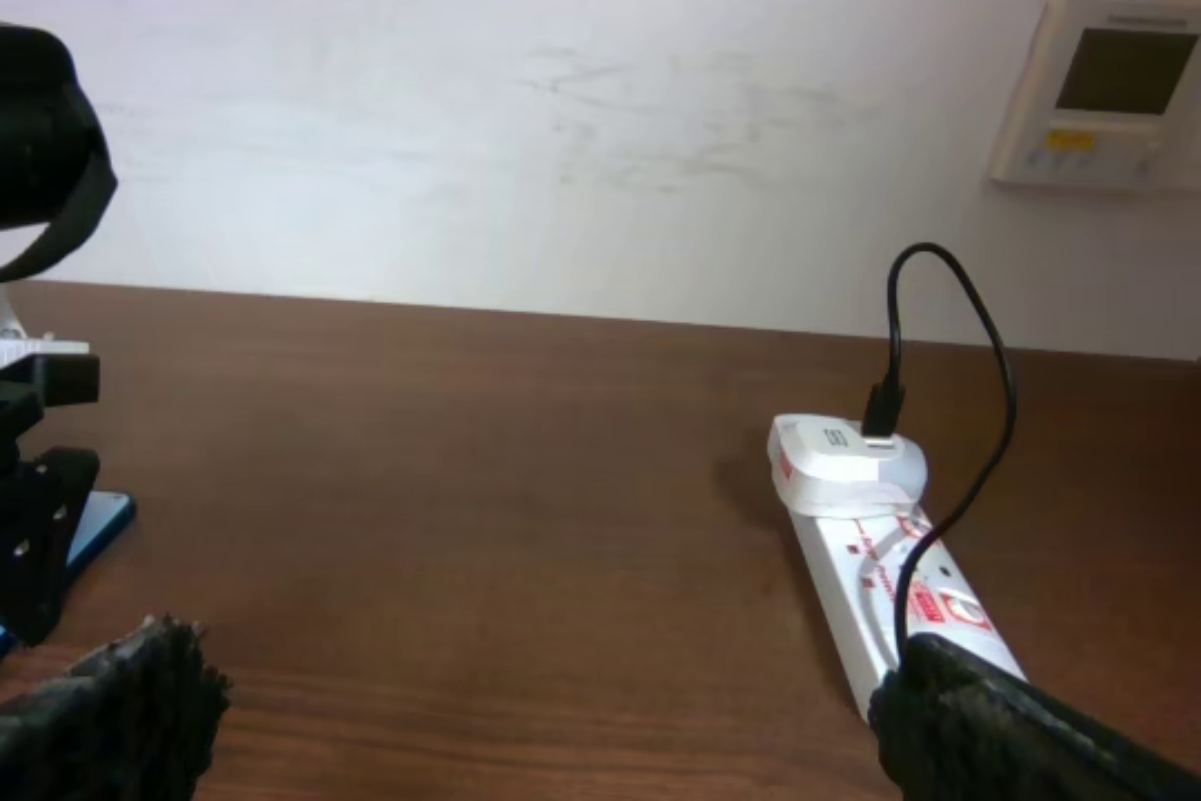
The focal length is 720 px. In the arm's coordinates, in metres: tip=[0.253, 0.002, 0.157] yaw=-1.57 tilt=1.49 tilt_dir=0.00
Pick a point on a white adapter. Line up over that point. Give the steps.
White adapter: at (844, 455)
Spot straight below the gripper: below the picture
Offset right in the picture ≈ 0.146 m
Offset up in the picture ≈ 0.231 m
Picture right, in the arm's axes = (cos(yaw), sin(yaw)) = (cos(-1.57), sin(-1.57)) = (0.001, -1.000)
Picture up, in the arm's axes = (-sin(yaw), cos(yaw)) = (1.000, 0.001)
Move = offset right × picture right + offset up × picture up = 0.146 × (0.001, -1.000) + 0.231 × (1.000, 0.001) = (0.231, -0.146) m
New position = tip + move = (0.253, 0.002) + (0.231, -0.146) = (0.484, -0.144) m
Length of the move = √(0.231² + (-0.146)²) = 0.273 m
Lined up before moving (within 0.02 m)? 0.273 ≥ 0.02, so no
